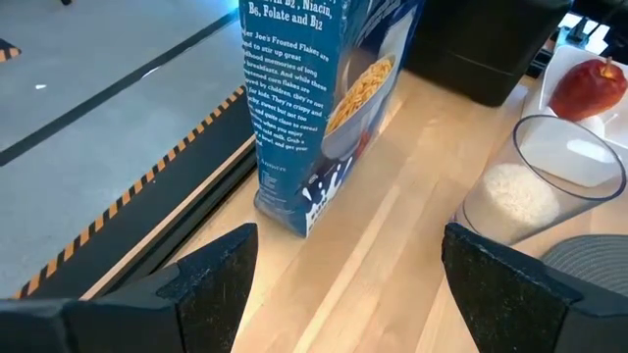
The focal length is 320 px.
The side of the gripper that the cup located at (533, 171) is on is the right.
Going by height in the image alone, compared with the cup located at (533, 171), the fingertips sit lower.
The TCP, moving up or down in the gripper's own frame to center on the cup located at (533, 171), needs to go 21 mm down.
